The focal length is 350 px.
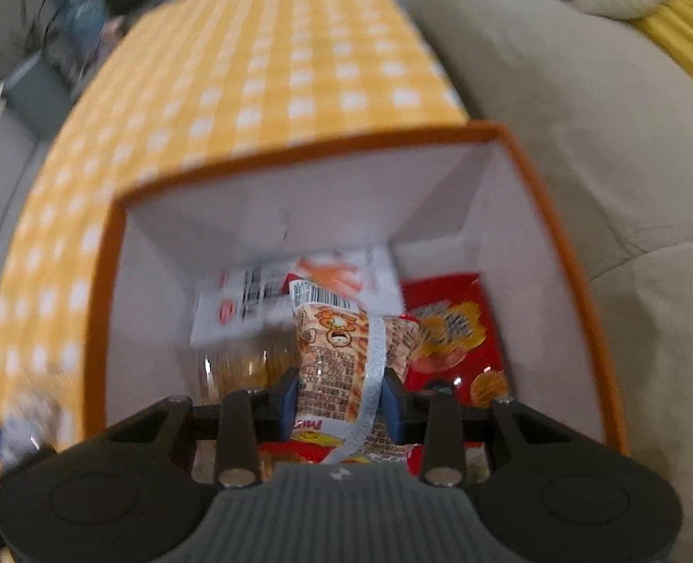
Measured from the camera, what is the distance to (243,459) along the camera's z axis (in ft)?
0.20

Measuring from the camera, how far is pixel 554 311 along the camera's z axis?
0.14 meters

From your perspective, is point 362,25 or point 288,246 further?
point 362,25

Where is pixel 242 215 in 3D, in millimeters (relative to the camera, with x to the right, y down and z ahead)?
(-60, -38, 194)

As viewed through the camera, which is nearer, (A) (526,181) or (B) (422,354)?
(A) (526,181)

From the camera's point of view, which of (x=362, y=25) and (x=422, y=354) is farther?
(x=362, y=25)

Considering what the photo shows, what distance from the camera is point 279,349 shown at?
0.675 ft

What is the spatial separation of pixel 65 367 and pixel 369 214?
29.0cm

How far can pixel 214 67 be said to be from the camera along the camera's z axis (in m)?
0.39

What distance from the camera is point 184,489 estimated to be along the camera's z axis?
48 millimetres

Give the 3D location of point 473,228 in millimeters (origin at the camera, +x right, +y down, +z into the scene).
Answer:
(84, -36, 221)

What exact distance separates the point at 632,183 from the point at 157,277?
485 millimetres

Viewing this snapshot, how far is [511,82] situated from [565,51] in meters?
0.12

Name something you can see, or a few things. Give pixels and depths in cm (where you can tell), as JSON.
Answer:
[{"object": "red packet", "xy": [449, 324], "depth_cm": 20.3}, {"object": "barcode", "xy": [324, 295]}, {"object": "striped orange-and-white snack packet", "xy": [342, 348], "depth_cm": 13.5}, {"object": "box", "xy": [557, 239], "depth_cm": 13.2}]

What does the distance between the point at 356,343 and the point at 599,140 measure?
0.43 meters

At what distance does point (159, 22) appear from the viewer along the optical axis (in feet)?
1.76

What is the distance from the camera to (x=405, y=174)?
0.18m

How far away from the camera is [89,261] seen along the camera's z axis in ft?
0.90
